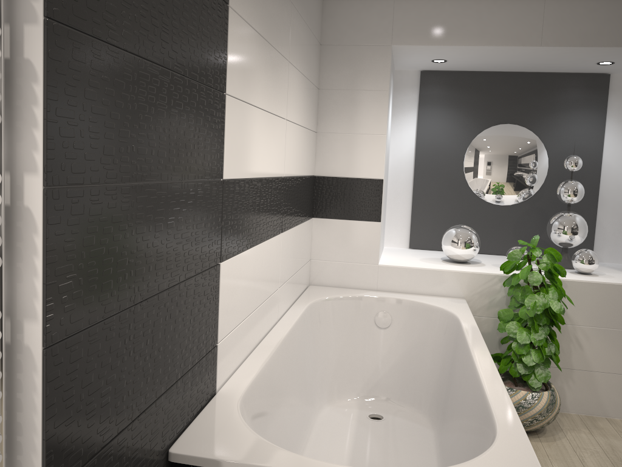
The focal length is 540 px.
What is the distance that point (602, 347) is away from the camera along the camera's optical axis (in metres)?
3.31

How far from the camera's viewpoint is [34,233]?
919mm

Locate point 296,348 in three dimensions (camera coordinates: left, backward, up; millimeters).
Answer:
(72, -2726, -672)

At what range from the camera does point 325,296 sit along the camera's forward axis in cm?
330

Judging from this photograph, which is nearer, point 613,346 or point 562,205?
point 613,346

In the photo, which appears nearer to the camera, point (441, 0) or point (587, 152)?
point (441, 0)

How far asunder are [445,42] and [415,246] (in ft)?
5.31

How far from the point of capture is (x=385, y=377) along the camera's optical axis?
11.0ft

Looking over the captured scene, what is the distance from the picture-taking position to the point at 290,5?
2.56 meters

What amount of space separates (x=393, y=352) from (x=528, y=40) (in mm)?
2069

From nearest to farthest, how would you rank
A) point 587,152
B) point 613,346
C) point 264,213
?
point 264,213 < point 613,346 < point 587,152

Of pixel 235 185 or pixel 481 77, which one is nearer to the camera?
pixel 235 185

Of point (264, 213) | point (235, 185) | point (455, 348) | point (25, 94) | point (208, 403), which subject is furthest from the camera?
point (455, 348)

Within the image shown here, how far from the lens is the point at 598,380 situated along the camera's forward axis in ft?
10.9

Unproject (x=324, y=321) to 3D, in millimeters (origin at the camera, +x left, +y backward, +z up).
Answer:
(-79, -3253, -637)

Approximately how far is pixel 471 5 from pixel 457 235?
1459 mm

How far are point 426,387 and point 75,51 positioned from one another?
9.20 feet

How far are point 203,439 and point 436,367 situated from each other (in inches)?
75.7

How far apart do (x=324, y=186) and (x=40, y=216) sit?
2.69 m

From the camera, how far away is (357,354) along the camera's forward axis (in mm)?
3369

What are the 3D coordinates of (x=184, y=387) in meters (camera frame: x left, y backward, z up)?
(0.37, -1.57, -0.50)

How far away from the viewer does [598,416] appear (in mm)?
3354

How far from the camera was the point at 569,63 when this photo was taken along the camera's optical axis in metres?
3.67
